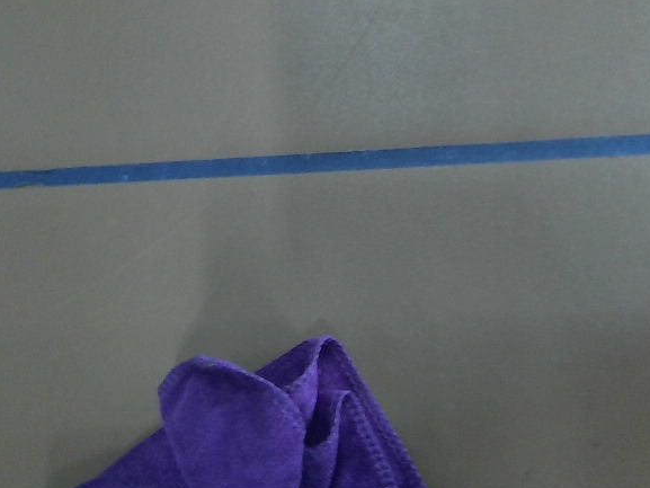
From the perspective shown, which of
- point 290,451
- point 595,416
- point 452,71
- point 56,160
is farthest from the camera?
point 56,160

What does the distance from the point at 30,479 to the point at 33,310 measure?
8.5 centimetres

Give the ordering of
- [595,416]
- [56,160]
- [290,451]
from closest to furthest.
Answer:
[290,451] → [595,416] → [56,160]

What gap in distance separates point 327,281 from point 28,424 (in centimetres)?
16.9

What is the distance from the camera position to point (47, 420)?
0.879ft

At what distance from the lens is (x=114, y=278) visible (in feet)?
0.896

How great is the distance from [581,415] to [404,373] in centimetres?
8.2

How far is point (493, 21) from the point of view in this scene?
0.870 ft

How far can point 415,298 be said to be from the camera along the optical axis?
25.2cm

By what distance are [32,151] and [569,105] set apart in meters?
0.283

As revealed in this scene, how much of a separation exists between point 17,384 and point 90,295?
5.9 centimetres

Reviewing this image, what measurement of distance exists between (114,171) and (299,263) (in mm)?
112

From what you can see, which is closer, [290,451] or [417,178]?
[290,451]

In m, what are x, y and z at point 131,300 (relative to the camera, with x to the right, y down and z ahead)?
(-0.100, 0.029, 0.271)

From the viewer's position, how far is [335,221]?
10.33 inches

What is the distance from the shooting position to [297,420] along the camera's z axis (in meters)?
0.210

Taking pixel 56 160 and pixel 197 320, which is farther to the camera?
pixel 56 160

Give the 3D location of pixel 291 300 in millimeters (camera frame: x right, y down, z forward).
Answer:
(-17, 28, 260)

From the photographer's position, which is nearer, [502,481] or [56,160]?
[502,481]

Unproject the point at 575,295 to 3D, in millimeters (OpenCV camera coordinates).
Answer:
(118, 24, 243)

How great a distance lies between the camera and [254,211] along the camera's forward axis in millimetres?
268

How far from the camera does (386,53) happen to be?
0.270 metres

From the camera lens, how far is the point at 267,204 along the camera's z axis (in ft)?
0.879
